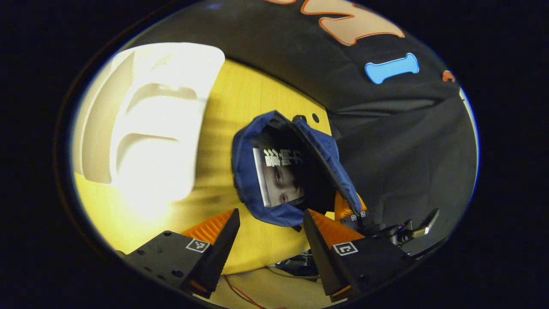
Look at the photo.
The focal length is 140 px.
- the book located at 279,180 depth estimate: 32.8 centimeters
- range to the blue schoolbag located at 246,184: 29.3 centimeters
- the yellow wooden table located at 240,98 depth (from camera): 35.8 centimeters
